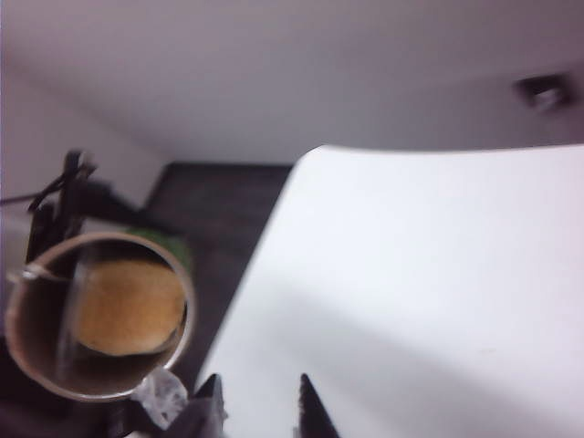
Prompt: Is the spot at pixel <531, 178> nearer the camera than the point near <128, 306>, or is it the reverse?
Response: The point near <128, 306> is closer.

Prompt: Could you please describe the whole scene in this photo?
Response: A large, plain white surface with a rounded corner fills much of the right side of the view, with a blurry grey area behind it. At the left is a round, open container with a tan, rounded item inside, near some dark equipment. Two dark gripper tips show at the bottom edge.

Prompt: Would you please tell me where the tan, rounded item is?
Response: Inside the round, open container.

